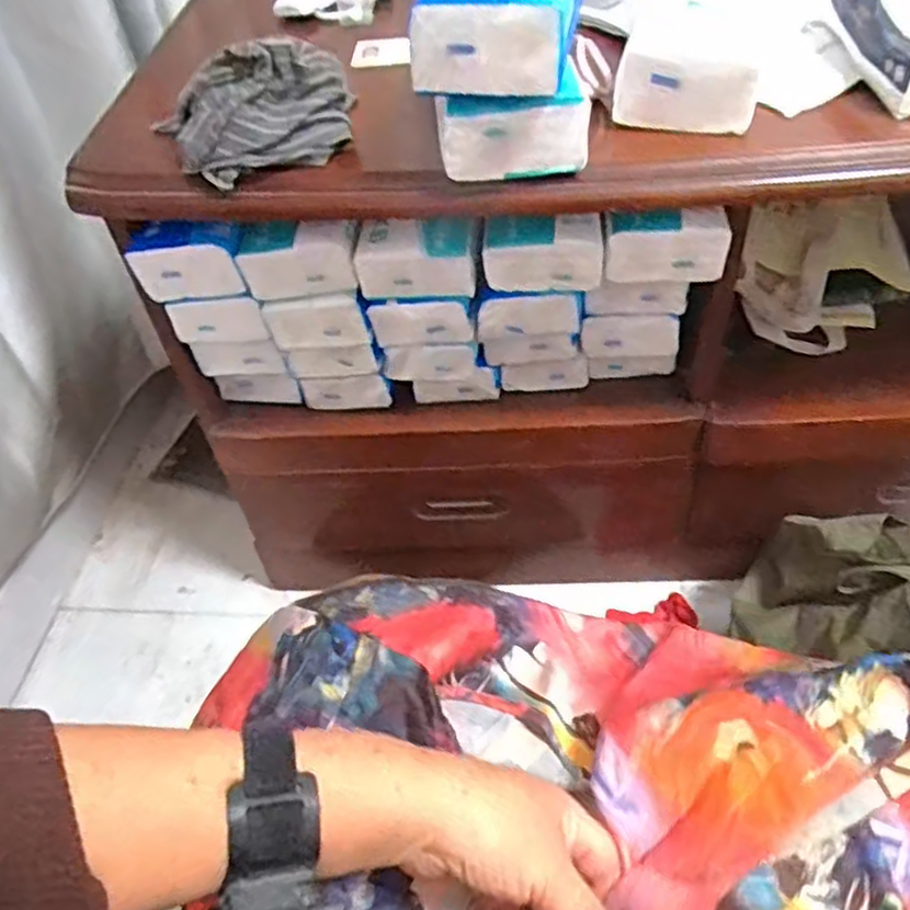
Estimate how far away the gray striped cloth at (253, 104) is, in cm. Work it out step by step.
Opposite edges: (152, 126), (351, 126)
Physical span ≈ 13.3 cm
Span in the image = 351 - 152 = 199 px
Focal length ≈ 780 px
Depth = focal length · physical span / span in the image = 780 · 13.3 / 199 = 52.1 cm
